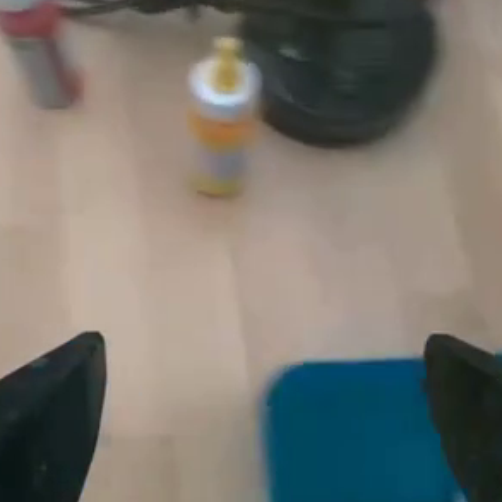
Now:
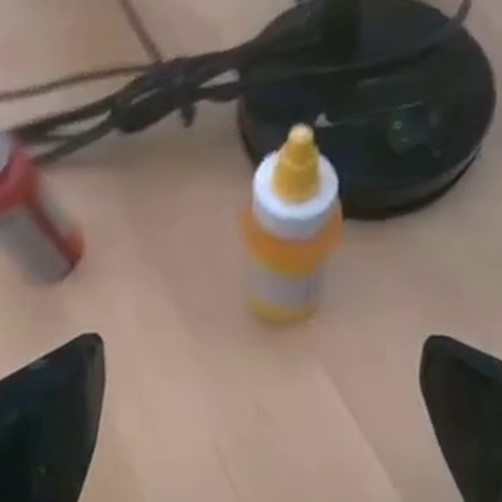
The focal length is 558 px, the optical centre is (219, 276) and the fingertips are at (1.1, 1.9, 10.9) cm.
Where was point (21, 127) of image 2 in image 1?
out of view
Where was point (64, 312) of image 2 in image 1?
[52, 134]
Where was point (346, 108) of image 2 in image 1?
[315, 49]
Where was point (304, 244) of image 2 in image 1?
[221, 126]
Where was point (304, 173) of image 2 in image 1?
[229, 71]
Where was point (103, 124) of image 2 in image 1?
out of view
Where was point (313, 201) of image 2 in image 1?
[234, 95]
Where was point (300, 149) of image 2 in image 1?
[228, 57]
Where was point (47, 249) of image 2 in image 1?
[52, 80]
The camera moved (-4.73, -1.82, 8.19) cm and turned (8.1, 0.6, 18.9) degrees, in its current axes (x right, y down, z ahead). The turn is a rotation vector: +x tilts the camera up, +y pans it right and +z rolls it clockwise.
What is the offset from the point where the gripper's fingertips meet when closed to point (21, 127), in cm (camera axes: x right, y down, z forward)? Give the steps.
Match in image 1: out of view, so can't triangulate
Depth ~ 29.8 cm
Right of the camera = (x - centre x) * depth / focal length = (21 - 219) * 29.8 / 558 = -10.6 cm
Down from the camera = (y - centre y) * depth / focal length = (127 - 276) * 29.8 / 558 = -8.0 cm
From the fingertips = (right, down, depth) - fingertips = (-10.6, -8.0, 29.8) - (1.1, 1.9, 10.9) = (-11.7, -9.9, 18.9) cm
Between the fingers? no
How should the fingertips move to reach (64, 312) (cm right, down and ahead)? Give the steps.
Match in image 1: (52, 134)
Lens distortion: small
Corrected for the turn = (52, 134) rotated by (-8.1, -0.6, -18.9) degrees = (25, 275)
Disparity in x = 25 - 64 = -39 px
Pixels from centre = 25 - 219 = -194 px
Depth = (focal length * move right - pixels from centre * move ahead) / disparity = (558 * (-4.73) - (-194) * 8.19) / (-39) = (-2639.34 - (-1588.86)) / (-39) = -1050.48 / (-39) = 26.9 cm
Right of the camera = (x - centre x) * depth / focal length = (64 - 219) * 26.9 / 558 = -7.5 cm
Down from the camera = (y - centre y) * depth / focal length = (312 - 276) * 26.9 / 558 = 1.7 cm
From the fingertips = (right, down, depth) - fingertips = (-7.5, 1.7, 26.9) - (1.1, 1.9, 10.9) = (-8.6, -0.2, 16.0) cm
Between the fingers? no
